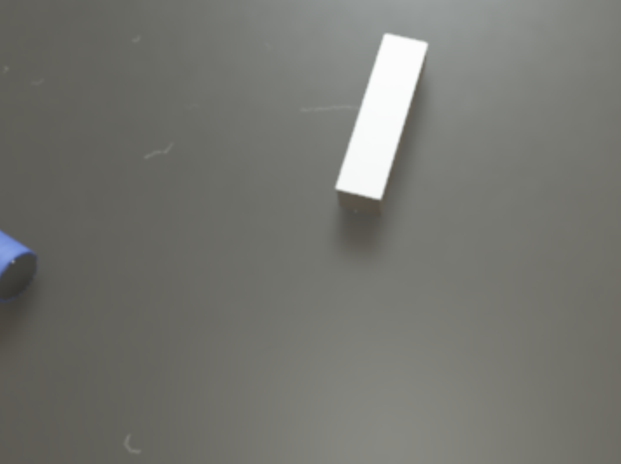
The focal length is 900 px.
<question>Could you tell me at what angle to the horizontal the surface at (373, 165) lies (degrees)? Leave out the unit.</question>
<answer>0</answer>
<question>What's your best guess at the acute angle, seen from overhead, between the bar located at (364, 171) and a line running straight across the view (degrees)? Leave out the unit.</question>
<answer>73</answer>
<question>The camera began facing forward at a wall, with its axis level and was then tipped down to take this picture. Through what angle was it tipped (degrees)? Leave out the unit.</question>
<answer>67</answer>
